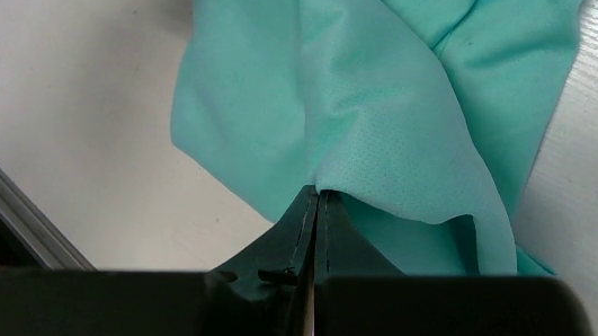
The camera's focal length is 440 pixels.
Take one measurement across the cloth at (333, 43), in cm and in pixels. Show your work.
Real span: about 20.7 cm
Opposite edges: (195, 23), (564, 77)
Apparent span = sqrt((564 - 195)^2 + (77 - 23)^2) = 373 px
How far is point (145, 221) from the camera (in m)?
0.374
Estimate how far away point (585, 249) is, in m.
0.204
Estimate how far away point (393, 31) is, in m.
0.184
